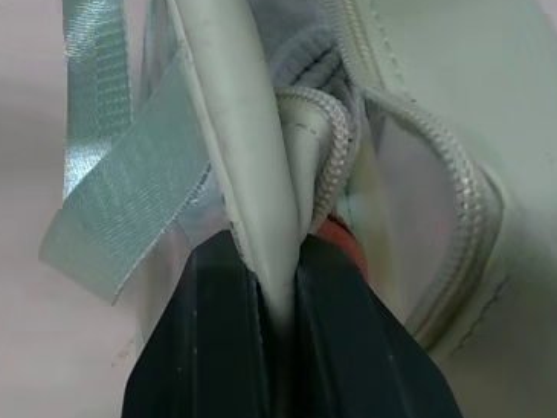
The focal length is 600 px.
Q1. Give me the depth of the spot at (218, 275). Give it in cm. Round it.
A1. 7

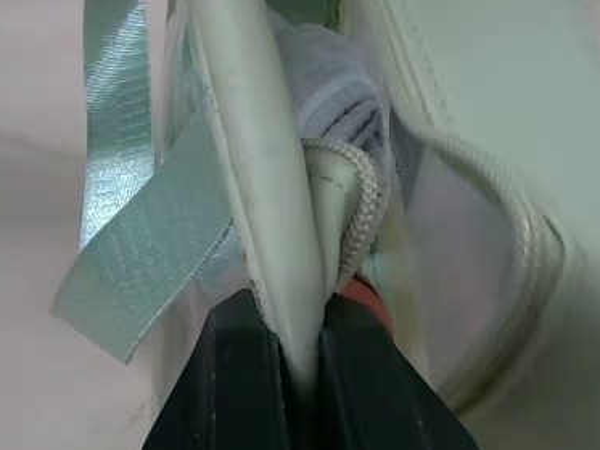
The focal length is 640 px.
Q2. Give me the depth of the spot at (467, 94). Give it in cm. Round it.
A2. 11

